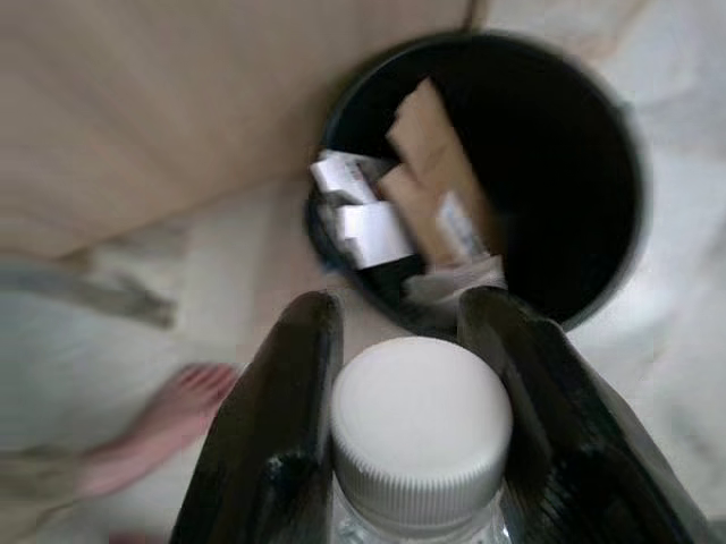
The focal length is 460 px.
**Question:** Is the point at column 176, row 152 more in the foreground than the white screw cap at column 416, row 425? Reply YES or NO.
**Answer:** NO

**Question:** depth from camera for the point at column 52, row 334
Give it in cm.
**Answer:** It's 75.5 centimeters away.

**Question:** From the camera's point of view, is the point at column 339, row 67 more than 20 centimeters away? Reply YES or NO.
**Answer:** YES

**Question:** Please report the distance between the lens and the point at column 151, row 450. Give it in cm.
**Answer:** 61.9 centimeters, roughly.

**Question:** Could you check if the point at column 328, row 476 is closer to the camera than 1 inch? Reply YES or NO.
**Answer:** NO

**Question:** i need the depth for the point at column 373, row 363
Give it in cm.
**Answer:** About 7.7 centimeters from the camera.

